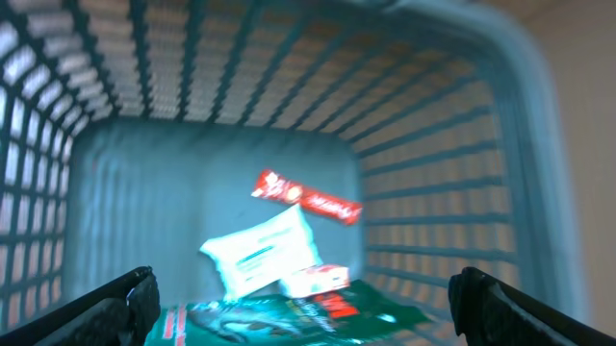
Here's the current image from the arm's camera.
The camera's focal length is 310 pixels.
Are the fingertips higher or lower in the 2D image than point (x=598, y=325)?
In the 2D image, the fingertips appear higher than point (x=598, y=325).
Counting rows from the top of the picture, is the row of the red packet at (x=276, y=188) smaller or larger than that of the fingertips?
The row number is smaller for the red packet at (x=276, y=188).
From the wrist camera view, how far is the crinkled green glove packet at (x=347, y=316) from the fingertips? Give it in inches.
10 inches away.
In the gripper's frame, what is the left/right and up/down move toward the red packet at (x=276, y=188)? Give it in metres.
Move 0.04 metres left and 0.13 metres down.
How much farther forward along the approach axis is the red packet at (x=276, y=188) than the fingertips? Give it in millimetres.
287 millimetres along the approach axis.
